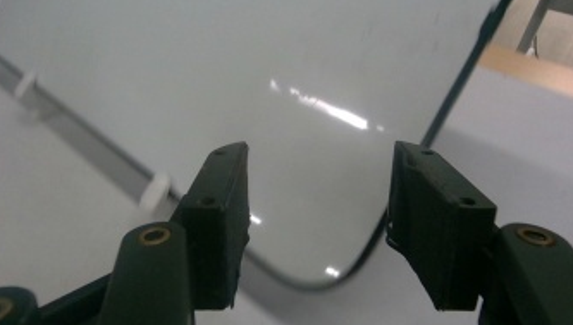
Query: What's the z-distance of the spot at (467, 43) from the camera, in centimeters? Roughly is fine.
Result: Approximately 16 centimeters
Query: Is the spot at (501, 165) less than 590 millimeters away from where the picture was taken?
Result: Yes
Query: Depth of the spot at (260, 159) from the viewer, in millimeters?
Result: Approximately 191 millimeters
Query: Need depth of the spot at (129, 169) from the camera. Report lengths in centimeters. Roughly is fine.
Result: Approximately 27 centimeters
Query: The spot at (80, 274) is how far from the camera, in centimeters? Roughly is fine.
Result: Approximately 21 centimeters
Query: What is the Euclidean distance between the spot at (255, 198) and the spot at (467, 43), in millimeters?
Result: Approximately 120 millimeters
